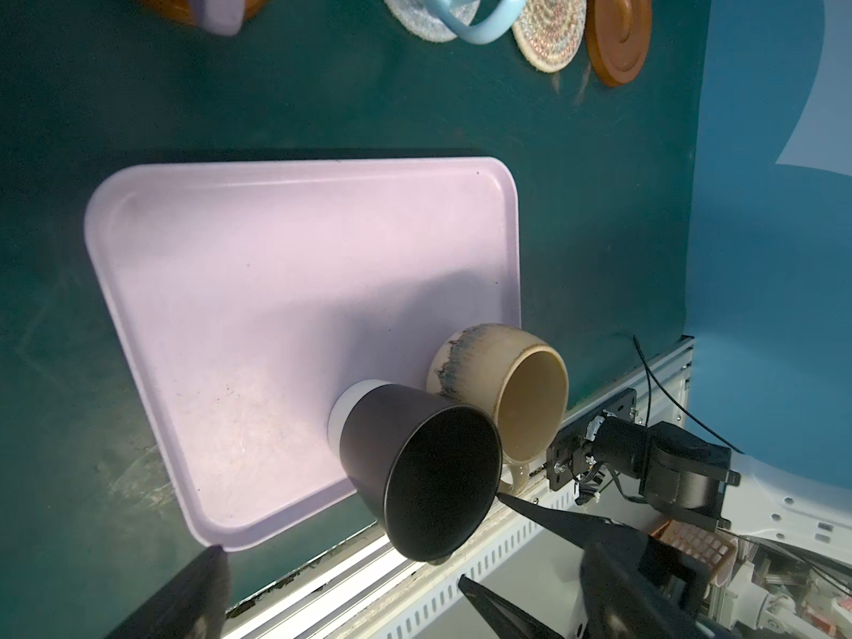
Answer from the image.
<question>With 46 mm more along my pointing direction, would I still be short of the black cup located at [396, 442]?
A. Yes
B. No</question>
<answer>A. Yes</answer>
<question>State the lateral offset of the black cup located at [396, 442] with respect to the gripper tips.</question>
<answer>left by 2 mm</answer>
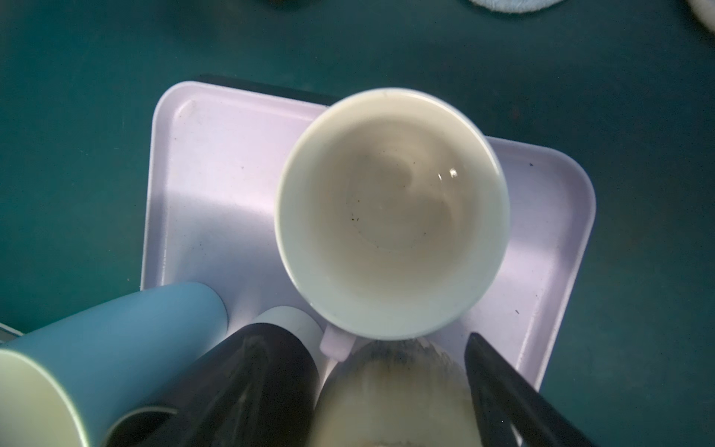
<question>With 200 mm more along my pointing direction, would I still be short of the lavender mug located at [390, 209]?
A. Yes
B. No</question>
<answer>B. No</answer>
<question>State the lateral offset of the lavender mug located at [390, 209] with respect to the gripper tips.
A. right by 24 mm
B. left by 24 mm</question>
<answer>A. right by 24 mm</answer>
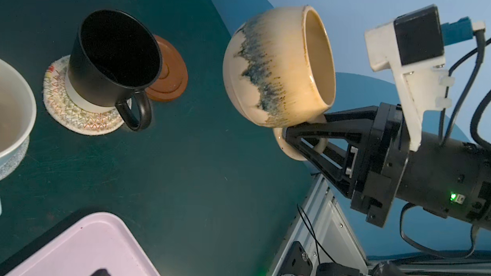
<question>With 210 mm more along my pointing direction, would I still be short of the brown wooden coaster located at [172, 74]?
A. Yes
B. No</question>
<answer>A. Yes</answer>
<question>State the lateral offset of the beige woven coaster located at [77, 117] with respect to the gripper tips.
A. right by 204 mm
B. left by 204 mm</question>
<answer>B. left by 204 mm</answer>
